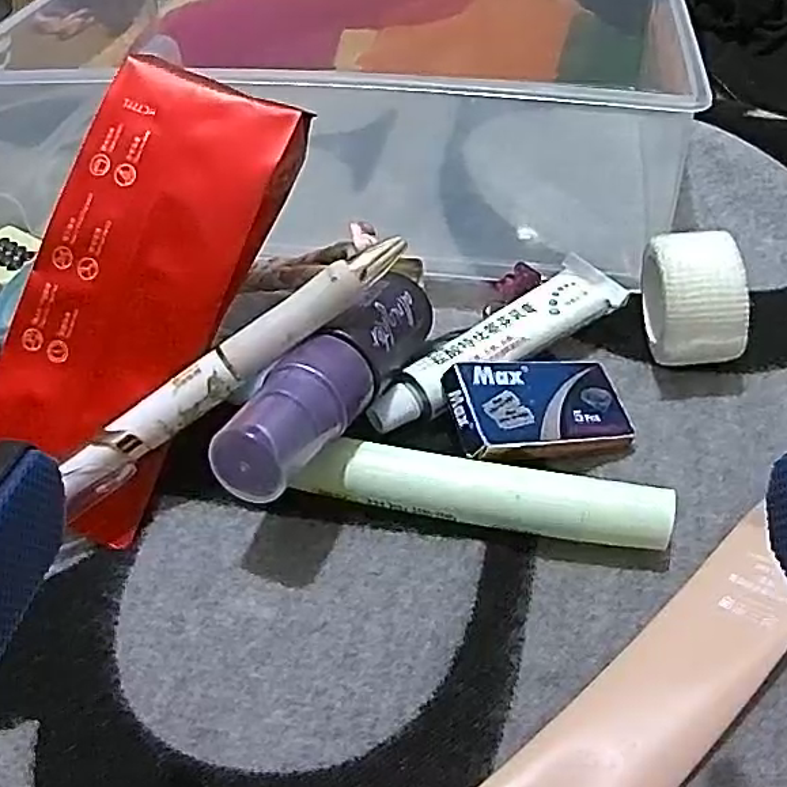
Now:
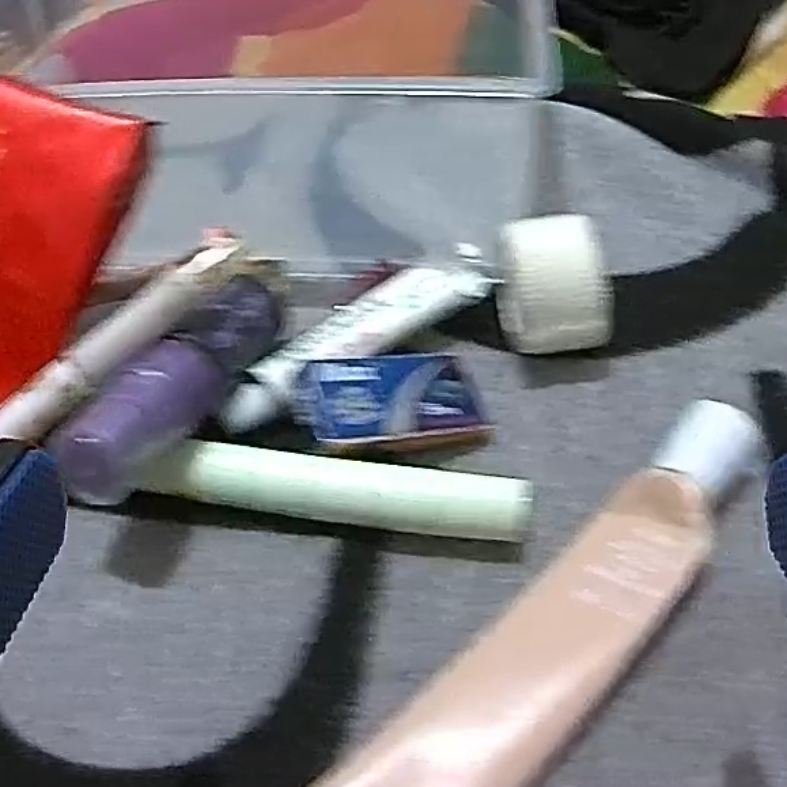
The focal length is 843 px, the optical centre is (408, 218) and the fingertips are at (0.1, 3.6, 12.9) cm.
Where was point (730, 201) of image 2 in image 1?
out of view
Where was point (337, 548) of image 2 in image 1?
[482, 551]
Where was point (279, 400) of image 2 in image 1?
[427, 400]
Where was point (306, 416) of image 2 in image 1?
[462, 419]
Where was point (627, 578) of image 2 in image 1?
[769, 588]
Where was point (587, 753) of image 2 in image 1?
[729, 760]
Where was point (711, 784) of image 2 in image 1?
out of view
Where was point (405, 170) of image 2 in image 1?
[534, 175]
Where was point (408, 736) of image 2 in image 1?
[557, 740]
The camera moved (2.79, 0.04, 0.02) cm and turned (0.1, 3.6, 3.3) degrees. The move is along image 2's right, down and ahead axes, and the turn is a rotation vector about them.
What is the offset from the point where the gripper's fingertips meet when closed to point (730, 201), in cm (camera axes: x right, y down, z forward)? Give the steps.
Match in image 1: out of view, so can't triangulate
Depth ≈ 29.6 cm
Right of the camera ≈ 11.9 cm
Down from the camera ≈ -0.6 cm
Offset = (right, down, depth) - fingertips = (11.9, -0.6, 29.6) - (0.1, 3.6, 12.9) = (11.8, -4.2, 16.7) cm
Between the fingers? no
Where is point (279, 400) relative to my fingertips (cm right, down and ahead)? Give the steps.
Match in image 1: (427, 400)
Lens distortion: small
With the camera's turn undone = (427, 400) rotated by (-0.1, -3.6, -3.3) degrees = (385, 402)
Disparity in x = 385 - 279 = 106 px
Pixels from centre = 385 - 408 = -23 px
Depth = (focal length × move right - pixels from centre × move ahead) / disparity = (843 × 2.79 - (-23) × 0.02) / 106 = (2351.97 - (-0.46)) / 106 = 2352.43 / 106 = 22.2 cm
Right of the camera = (x - centre x) × depth / focal length = (279 - 408) × 22.2 / 843 = -3.4 cm
Down from the camera = (y - centre y) × depth / focal length = (400 - 218) × 22.2 / 843 = 4.8 cm
Offset = (right, down, depth) - fingertips = (-3.4, 4.8, 22.2) - (0.1, 3.6, 12.9) = (-3.5, 1.2, 9.3) cm
Between the fingers? no
